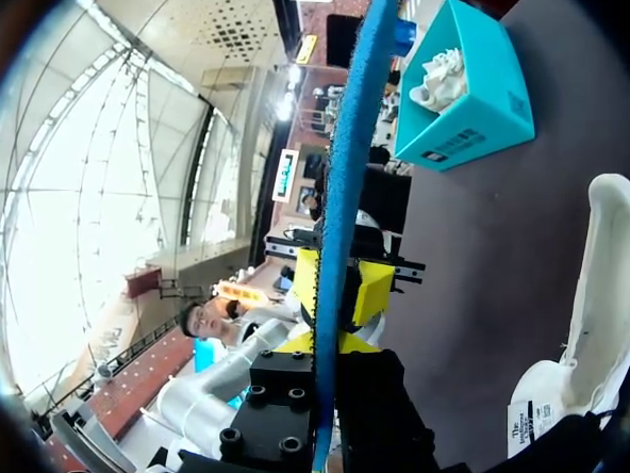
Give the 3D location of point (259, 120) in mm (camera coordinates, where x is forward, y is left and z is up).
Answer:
(6311, 1807, 3674)

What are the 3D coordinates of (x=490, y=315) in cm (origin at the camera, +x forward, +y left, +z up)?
(26.5, -28.3, -12.6)

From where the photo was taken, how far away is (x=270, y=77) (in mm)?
5697

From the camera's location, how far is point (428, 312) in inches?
19.00

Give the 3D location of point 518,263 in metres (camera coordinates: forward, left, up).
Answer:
(0.225, -0.297, -0.036)

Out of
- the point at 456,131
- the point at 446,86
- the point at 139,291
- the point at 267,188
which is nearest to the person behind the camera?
the point at 456,131

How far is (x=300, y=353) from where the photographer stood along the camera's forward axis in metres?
0.076

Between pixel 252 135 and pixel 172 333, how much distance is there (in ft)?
19.514

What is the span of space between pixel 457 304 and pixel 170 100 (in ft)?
20.772

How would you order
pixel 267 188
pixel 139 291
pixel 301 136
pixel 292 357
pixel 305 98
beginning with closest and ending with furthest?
pixel 292 357 < pixel 139 291 < pixel 305 98 < pixel 301 136 < pixel 267 188

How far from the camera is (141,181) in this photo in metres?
3.869

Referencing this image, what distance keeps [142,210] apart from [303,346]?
18.770 feet

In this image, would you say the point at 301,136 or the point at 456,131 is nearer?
the point at 456,131

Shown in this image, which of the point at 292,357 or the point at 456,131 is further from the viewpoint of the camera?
the point at 456,131

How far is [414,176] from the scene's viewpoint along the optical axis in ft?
2.442

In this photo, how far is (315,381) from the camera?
0.217ft

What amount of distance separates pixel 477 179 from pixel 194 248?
269.85 inches

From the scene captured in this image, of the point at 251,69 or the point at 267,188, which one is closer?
the point at 251,69

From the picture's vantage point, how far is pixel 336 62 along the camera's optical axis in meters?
4.879

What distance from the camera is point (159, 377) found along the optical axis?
210.7 cm

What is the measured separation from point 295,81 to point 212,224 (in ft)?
17.263

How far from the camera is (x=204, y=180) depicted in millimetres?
5922

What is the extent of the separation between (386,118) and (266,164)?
472.6 centimetres
